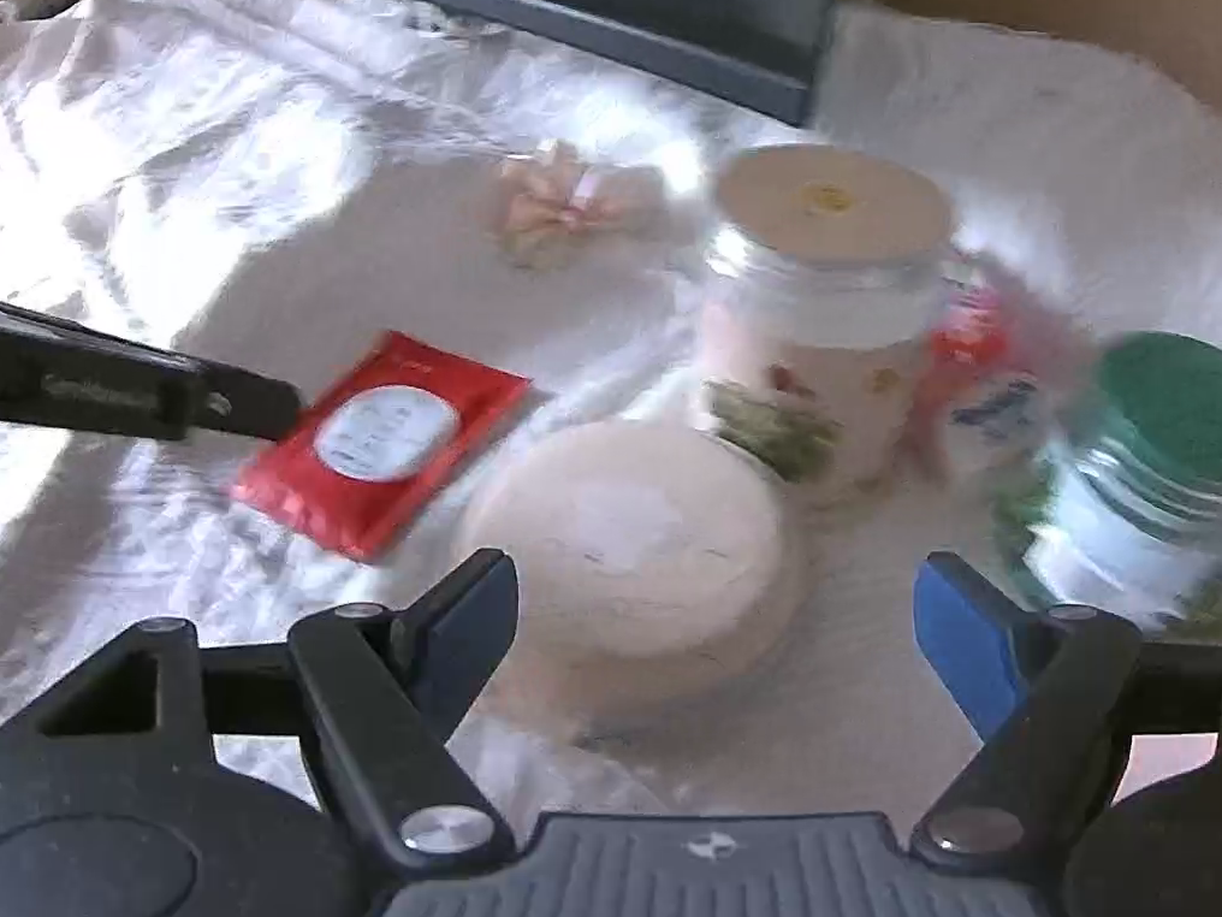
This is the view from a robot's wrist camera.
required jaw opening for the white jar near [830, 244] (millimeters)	65
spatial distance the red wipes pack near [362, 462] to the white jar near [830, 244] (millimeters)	168
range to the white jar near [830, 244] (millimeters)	236
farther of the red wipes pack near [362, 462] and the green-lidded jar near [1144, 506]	red wipes pack
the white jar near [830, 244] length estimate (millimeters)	106
